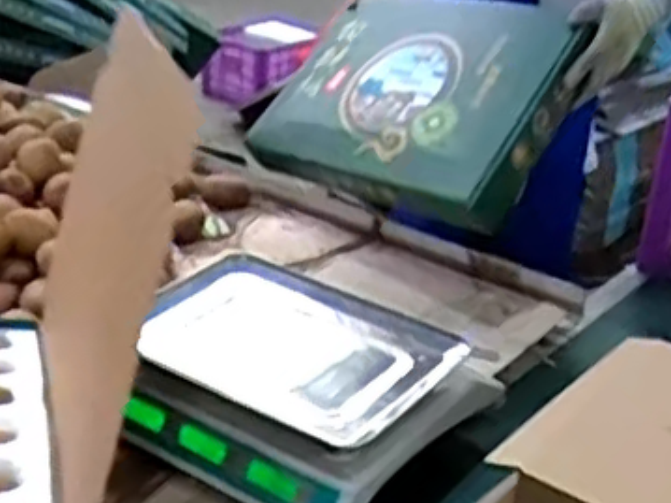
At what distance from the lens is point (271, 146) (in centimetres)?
145.0

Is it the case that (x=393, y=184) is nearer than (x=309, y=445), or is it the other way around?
(x=309, y=445)

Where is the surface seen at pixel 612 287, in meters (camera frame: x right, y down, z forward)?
(0.414, 0.053, 1.615)

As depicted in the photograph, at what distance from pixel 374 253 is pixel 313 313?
356mm

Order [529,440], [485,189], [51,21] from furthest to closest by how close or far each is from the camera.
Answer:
[51,21], [485,189], [529,440]

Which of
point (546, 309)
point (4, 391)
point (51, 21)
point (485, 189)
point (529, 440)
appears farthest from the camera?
point (51, 21)

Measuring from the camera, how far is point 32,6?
274.4 centimetres

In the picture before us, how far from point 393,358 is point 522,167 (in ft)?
1.058

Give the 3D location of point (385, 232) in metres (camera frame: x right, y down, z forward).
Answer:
(0.070, -0.026, 1.505)

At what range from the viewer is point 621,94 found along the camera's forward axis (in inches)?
104.54

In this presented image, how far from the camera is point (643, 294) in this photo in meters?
1.557

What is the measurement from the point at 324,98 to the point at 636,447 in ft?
2.230

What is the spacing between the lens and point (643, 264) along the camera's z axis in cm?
159.9

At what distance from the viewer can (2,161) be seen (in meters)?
1.451

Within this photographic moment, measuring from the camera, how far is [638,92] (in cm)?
262.3

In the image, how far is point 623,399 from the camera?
3.250 feet

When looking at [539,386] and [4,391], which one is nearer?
[4,391]

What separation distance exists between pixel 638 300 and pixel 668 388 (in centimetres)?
54.8

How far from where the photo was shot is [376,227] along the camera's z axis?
150.7cm

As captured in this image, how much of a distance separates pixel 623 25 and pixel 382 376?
54.9 centimetres

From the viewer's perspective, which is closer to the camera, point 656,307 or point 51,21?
point 656,307

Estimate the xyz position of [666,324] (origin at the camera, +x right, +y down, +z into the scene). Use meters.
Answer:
(0.465, 0.102, 1.513)

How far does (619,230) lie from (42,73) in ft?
4.929
